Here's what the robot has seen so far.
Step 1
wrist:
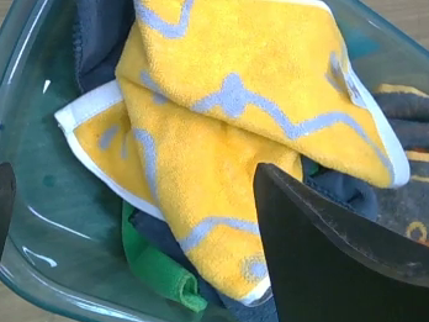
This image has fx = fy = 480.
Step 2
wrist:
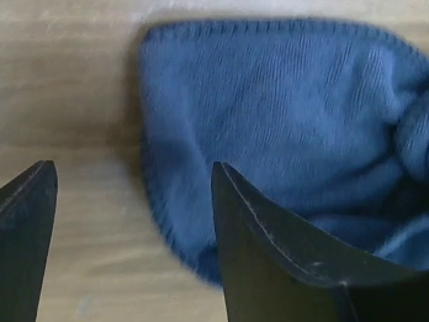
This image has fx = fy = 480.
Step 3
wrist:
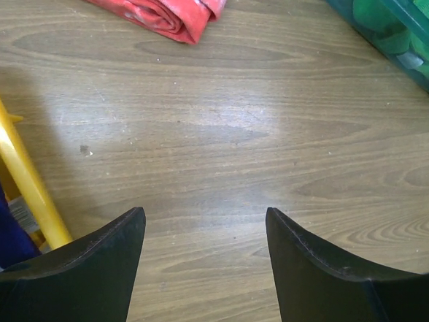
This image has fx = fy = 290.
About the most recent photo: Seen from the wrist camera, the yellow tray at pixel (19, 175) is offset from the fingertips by 12.5cm left.
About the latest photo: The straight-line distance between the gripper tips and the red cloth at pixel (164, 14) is 17.7cm.
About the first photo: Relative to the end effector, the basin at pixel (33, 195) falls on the left.
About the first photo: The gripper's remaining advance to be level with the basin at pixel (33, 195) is 8.4cm.
